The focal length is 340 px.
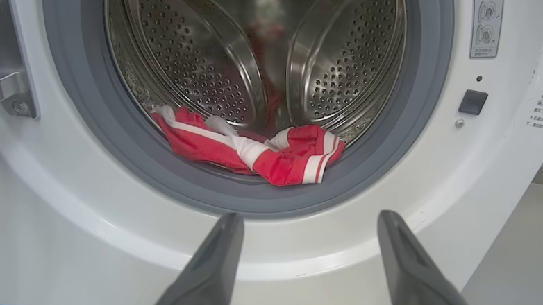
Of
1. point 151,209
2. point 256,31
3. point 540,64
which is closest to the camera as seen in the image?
point 540,64

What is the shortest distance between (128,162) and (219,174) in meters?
0.095

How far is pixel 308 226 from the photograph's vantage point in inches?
14.85

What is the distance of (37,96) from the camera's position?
0.319m

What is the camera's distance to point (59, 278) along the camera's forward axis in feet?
1.302

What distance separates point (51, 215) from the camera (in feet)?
1.161

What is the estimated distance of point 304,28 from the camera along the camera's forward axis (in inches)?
23.64

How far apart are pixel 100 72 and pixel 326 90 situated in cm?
41.9

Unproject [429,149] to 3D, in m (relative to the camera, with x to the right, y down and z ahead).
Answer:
(0.160, -0.003, 0.330)

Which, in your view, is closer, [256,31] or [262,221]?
[262,221]

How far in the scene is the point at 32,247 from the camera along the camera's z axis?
14.75 inches

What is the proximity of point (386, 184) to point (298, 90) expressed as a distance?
338 mm

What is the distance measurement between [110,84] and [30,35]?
70mm

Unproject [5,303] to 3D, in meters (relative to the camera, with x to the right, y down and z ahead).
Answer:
(-0.326, 0.185, 0.421)

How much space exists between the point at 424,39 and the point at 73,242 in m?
0.397

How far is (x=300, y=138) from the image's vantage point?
18.58 inches

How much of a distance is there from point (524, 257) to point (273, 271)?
0.824 m

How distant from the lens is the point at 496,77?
293mm

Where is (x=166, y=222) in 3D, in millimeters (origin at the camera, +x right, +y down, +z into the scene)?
(-113, 79, 378)

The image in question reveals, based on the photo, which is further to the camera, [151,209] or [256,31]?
[256,31]

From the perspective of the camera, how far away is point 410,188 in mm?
349

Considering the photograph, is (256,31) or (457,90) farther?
(256,31)

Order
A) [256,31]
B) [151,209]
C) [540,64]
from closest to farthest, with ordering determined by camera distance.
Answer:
[540,64] → [151,209] → [256,31]
